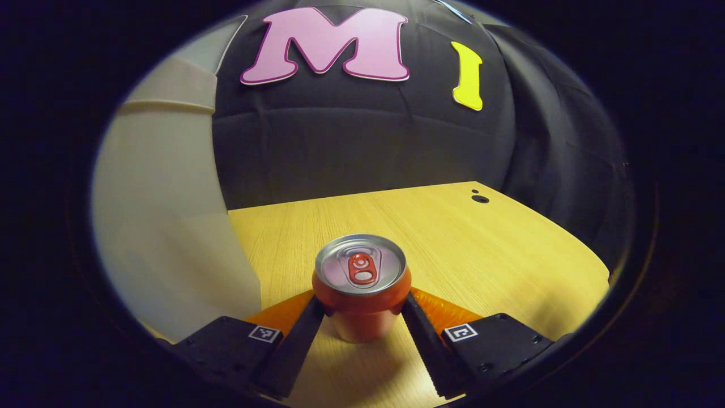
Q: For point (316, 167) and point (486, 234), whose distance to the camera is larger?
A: point (316, 167)
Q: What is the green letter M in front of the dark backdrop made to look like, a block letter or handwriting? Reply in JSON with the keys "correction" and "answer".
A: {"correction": "The letter M is pink, not green.", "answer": "block letter"}
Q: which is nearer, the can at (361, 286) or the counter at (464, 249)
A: can
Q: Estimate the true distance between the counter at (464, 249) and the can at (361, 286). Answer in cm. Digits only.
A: 26.6
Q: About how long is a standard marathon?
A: A standard marathon is about 42.2 kilometres long.
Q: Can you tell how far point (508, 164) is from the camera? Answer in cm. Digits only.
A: 54.0
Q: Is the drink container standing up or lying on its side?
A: Standing upright
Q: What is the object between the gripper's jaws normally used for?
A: It is normally used to hold a drink.
